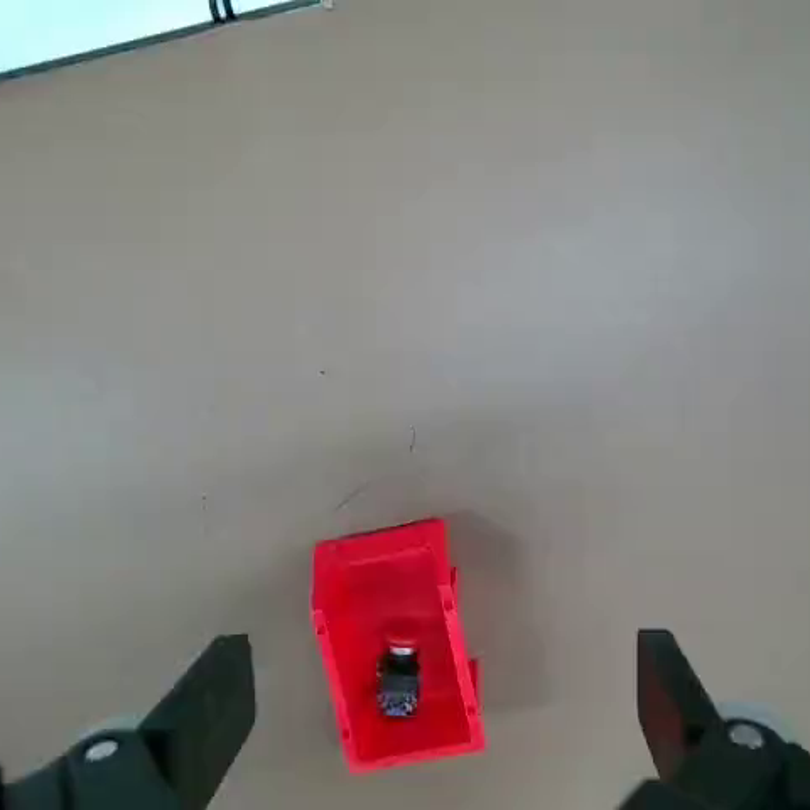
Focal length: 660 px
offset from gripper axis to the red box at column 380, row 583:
left by 3.4 inches / down by 5.8 inches
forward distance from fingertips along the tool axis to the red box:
16.0 inches
